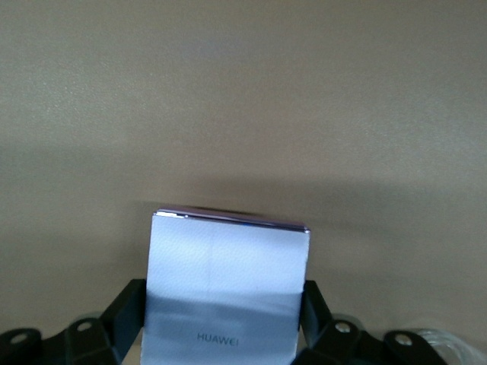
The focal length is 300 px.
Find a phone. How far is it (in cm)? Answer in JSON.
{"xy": [227, 270], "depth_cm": 13.4}
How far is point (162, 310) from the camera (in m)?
0.135
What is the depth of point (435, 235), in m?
0.183
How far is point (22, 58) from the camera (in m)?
0.155
